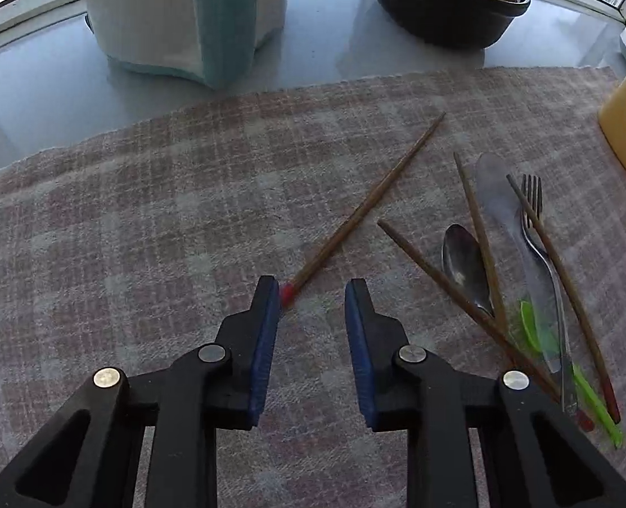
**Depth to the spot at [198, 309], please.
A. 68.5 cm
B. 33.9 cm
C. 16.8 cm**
C

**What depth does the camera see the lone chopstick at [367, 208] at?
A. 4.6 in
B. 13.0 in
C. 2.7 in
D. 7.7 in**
D

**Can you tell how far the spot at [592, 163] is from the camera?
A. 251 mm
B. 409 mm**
A

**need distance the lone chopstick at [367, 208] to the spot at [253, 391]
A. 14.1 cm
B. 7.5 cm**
A

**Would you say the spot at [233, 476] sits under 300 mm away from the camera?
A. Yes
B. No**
A

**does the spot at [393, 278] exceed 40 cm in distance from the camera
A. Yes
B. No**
B

